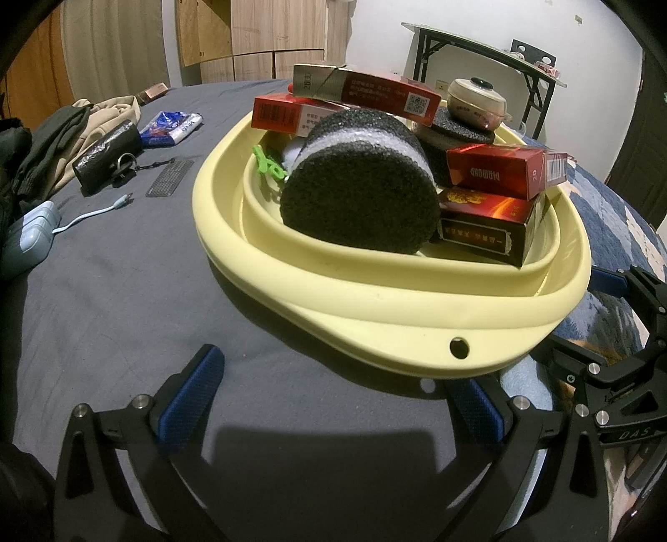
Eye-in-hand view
Give a pixel on a green clip, and its distance along the optical axis in m.

(267, 163), 0.15 m

distance camera the black foam cylinder at pixel (358, 195)
A rough figure will do.

~0.10 m

How far away from the viewer does the blue snack packet sit? A rough figure will do.

~0.21 m

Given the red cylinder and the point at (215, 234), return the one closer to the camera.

not in view

For the log: distance between the point at (446, 437) and the point at (461, 355)? A rough figure will do.

~0.04 m

